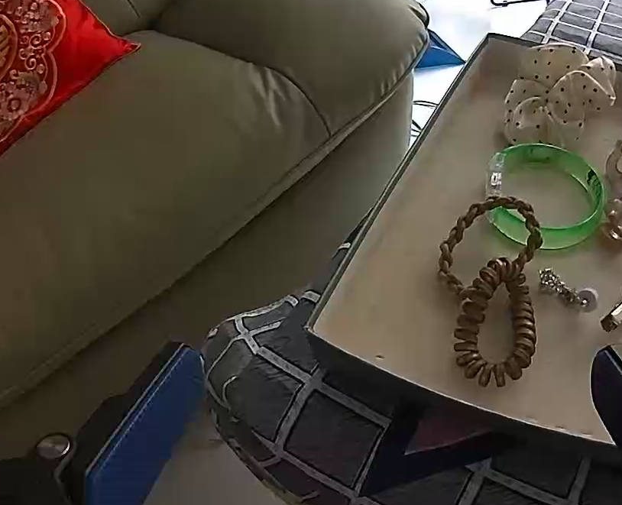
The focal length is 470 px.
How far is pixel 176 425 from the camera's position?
0.101 m

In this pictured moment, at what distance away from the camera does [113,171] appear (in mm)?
500

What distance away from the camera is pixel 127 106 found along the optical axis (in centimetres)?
56.2

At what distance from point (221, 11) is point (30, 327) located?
21.16 inches

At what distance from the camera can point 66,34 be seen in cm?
63.5

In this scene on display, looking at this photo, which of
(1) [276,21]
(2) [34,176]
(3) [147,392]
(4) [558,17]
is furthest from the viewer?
(1) [276,21]

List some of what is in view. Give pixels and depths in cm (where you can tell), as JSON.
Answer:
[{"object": "spiral hair tie", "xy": [491, 322]}, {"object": "green bangle", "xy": [552, 192]}, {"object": "polka-dot scrunchie", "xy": [555, 94], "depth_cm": 26.6}, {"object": "tray", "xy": [368, 270], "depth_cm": 23.7}]

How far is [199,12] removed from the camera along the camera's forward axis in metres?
0.719

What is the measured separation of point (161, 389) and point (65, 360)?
0.458 metres

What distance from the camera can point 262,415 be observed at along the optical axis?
21.8 cm

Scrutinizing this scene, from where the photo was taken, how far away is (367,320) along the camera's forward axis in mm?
228

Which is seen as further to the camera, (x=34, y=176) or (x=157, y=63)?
(x=157, y=63)

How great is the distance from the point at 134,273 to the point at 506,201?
39.1 centimetres

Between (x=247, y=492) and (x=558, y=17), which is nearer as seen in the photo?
(x=558, y=17)

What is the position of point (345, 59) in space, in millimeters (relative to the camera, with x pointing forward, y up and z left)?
(534, 230, -37)

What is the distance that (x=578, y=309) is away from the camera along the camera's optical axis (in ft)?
0.683

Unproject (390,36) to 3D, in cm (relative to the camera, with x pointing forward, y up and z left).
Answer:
(54.7, 27.3, -9.5)

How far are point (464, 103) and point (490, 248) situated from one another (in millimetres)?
124
